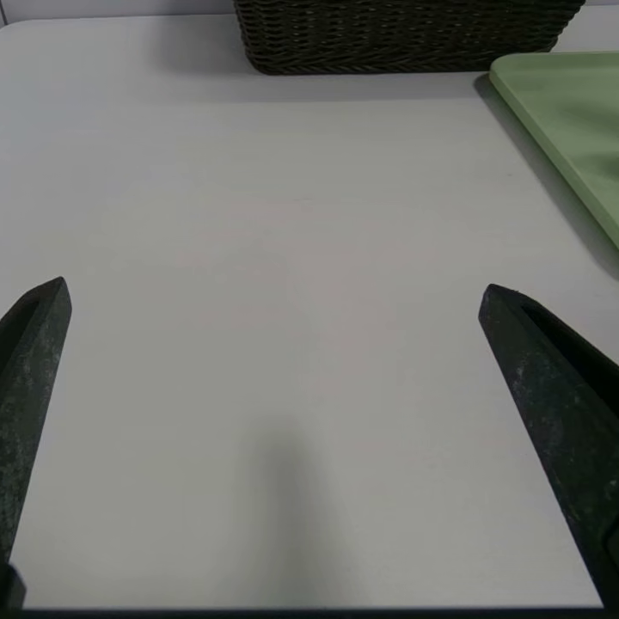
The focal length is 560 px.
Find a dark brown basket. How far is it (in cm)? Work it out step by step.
Position in the image: (305, 35)
Endpoints: (242, 36), (557, 36)
Apparent size = 557 - 242 = 315 px
Physical size ≈ 23.4 cm
Distance from the camera = focal length · physical size / apparent size = 560 · 23.4 / 315 = 41.6 cm
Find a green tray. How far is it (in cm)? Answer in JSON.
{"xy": [580, 97], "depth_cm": 38.5}
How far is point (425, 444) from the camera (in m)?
0.196
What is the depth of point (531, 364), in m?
0.102
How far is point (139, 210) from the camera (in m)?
0.310
